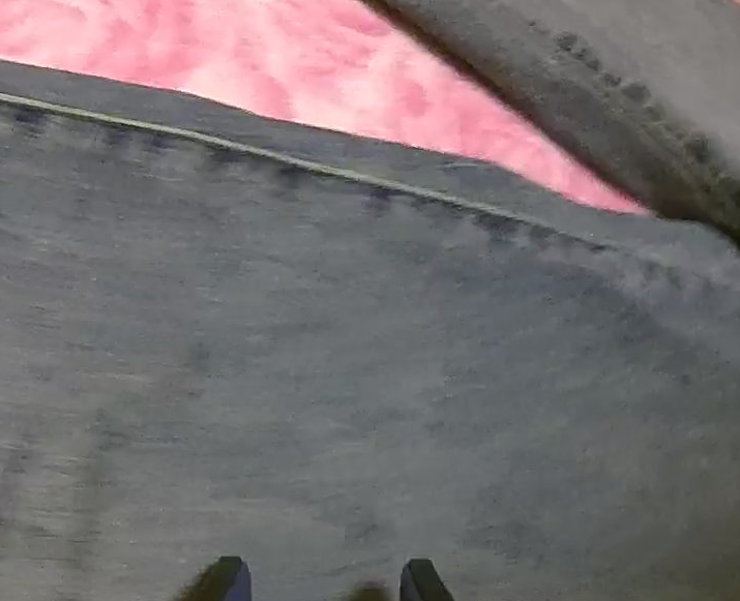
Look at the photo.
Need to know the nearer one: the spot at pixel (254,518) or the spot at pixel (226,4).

the spot at pixel (254,518)

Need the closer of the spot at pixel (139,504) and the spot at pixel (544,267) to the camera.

the spot at pixel (139,504)

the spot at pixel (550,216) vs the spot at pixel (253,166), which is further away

the spot at pixel (550,216)

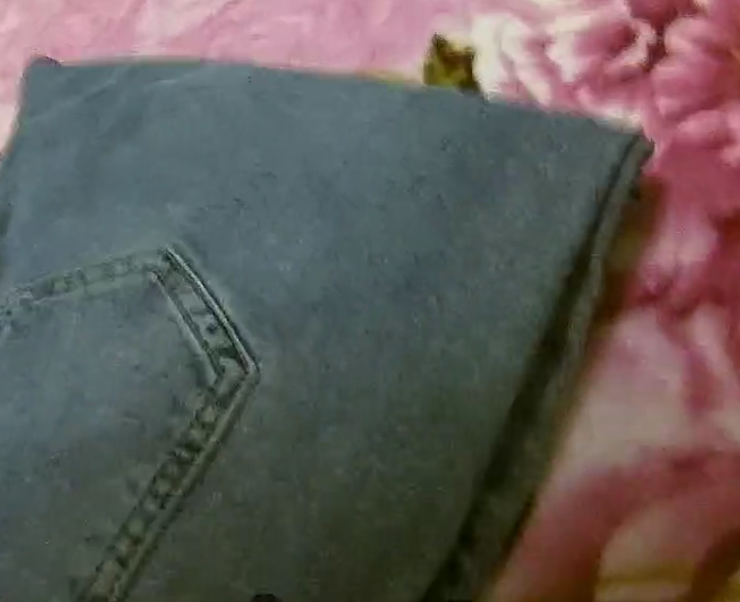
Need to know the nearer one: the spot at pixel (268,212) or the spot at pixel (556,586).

the spot at pixel (556,586)

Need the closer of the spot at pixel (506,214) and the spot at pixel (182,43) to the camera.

the spot at pixel (506,214)

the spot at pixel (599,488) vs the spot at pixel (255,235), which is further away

the spot at pixel (255,235)

